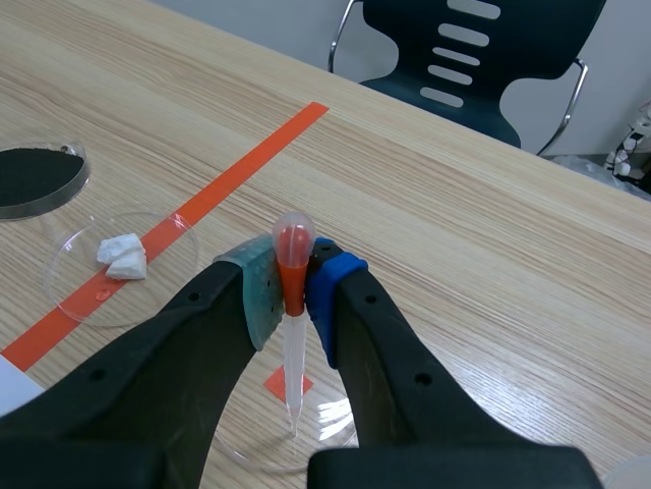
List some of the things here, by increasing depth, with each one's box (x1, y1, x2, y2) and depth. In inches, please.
- clear petri dish: [215, 324, 357, 474], 8.1 in
- white chunk: [106, 251, 146, 279], 9.7 in
- clear petri dish: [44, 211, 198, 327], 9.7 in
- white chunk: [97, 233, 144, 265], 9.9 in
- clear petri dish: [0, 140, 90, 220], 11.4 in
- dark chair: [362, 0, 605, 155], 34.4 in

